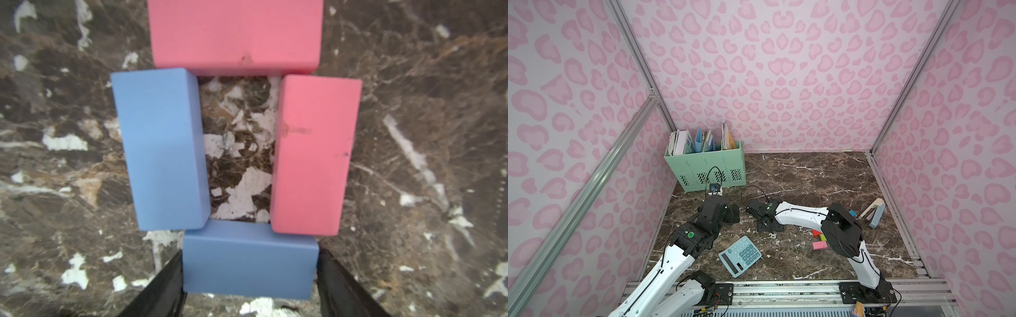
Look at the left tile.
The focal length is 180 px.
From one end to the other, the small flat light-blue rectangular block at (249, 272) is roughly two inches.
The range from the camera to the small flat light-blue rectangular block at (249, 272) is three inches.
